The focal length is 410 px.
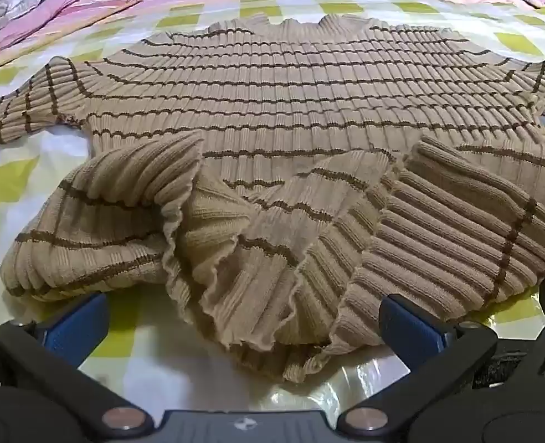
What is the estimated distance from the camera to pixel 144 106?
1.011 ft

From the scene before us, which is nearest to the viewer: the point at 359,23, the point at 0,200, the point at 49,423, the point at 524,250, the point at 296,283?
the point at 49,423

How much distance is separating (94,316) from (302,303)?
7.6cm

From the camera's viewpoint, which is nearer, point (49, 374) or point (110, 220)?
point (49, 374)

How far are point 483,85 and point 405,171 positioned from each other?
0.649 ft

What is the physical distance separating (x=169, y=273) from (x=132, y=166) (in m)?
0.06

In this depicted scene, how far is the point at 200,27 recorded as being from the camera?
1.554ft

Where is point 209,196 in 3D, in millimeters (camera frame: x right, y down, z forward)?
(-26, -10, 168)

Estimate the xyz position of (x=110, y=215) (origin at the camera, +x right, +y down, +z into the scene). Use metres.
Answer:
(-0.079, -0.003, 0.191)

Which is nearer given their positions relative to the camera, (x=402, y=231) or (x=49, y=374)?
(x=49, y=374)

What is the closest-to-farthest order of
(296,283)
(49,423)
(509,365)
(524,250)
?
(49,423), (509,365), (296,283), (524,250)

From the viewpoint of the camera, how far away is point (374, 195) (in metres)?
0.20

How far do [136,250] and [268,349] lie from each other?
80mm

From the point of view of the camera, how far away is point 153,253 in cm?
18.5

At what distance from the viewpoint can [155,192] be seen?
176mm

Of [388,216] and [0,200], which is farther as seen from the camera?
[0,200]

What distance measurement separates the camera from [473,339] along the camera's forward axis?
88mm

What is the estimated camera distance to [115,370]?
0.560 ft

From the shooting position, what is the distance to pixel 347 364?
0.558 ft

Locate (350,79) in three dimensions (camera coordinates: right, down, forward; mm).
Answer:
(68, -121, 337)

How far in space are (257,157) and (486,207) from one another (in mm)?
144

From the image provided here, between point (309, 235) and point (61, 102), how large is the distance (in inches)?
10.06

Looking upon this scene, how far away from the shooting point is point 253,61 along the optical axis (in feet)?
1.19
